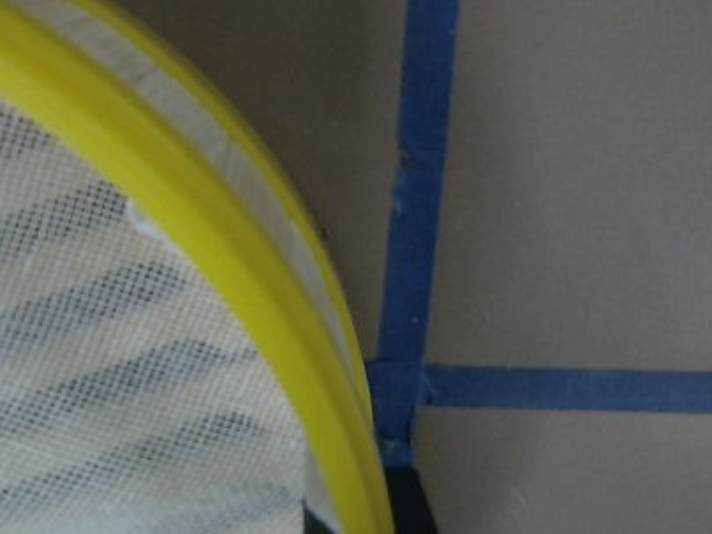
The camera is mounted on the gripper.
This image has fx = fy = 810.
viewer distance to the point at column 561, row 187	7 inches
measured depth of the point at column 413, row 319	7 inches
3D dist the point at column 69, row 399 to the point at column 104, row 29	3 inches
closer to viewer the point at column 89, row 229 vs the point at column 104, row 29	the point at column 104, row 29
